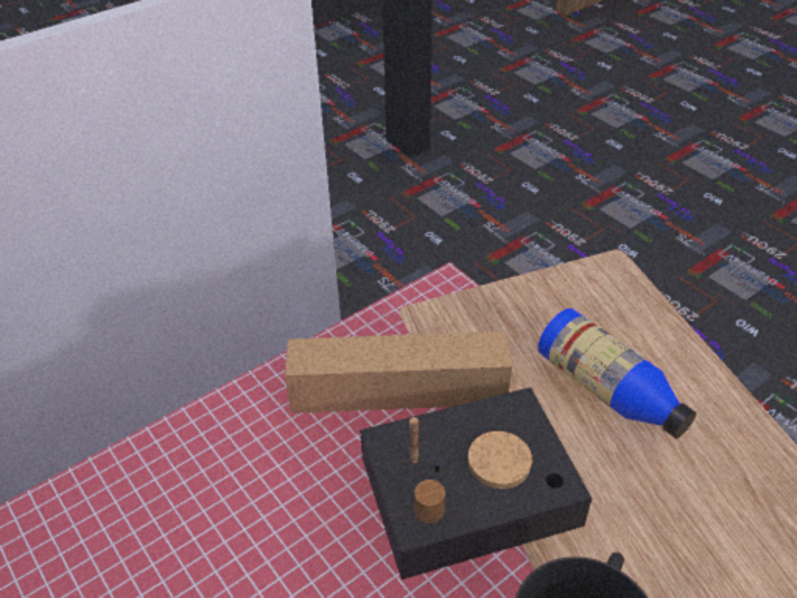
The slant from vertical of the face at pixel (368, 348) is 90 degrees.
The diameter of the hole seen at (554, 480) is 0.6 in.
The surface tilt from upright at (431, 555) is 0 degrees.
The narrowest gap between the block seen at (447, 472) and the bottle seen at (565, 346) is 2.1 in.
